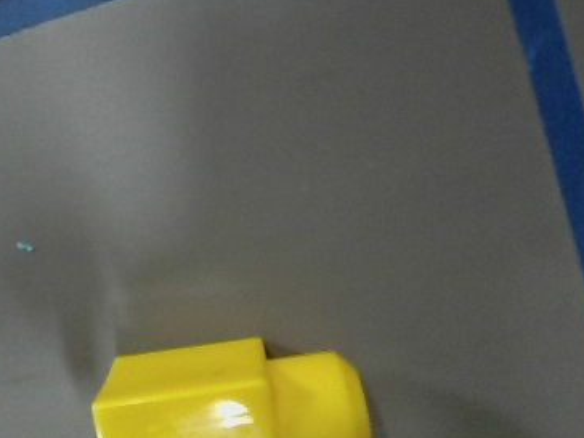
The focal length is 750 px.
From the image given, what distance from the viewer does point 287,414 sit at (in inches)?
6.65

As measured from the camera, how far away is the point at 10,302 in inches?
7.34

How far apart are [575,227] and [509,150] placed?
2.5 cm

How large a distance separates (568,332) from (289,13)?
0.103 m

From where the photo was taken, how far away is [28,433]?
0.193 meters

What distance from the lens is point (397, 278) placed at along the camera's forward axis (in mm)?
185

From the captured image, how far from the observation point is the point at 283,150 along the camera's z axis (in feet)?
0.588

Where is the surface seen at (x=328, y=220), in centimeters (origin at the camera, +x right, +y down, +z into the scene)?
(0.9, 0.0, 18.2)

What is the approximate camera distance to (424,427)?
194mm

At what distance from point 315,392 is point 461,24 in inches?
3.54

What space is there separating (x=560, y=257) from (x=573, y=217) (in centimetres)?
1.0

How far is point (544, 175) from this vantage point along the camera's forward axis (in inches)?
7.19

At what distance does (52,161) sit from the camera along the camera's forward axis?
18.0cm

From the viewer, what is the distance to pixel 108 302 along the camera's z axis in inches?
7.32

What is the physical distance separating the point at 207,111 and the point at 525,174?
77 mm

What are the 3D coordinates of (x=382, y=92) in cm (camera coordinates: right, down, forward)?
(2.1, -3.0, 17.7)

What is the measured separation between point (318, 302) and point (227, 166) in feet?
0.132

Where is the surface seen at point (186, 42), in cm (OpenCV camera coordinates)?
(-2.5, -4.2, 17.5)
